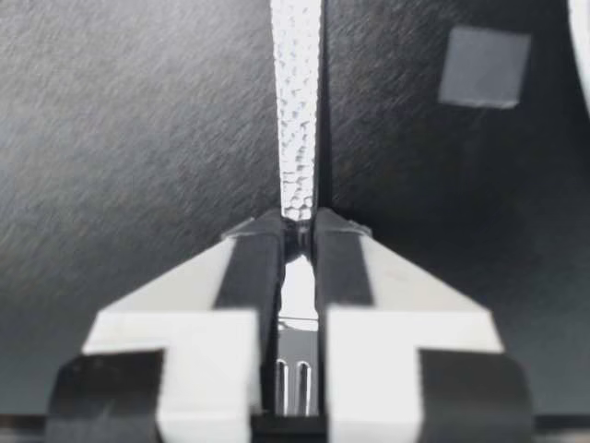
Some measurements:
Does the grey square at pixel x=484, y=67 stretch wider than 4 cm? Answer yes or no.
No.
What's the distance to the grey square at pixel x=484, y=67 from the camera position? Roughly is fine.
Roughly 13 cm from the viewpoint.
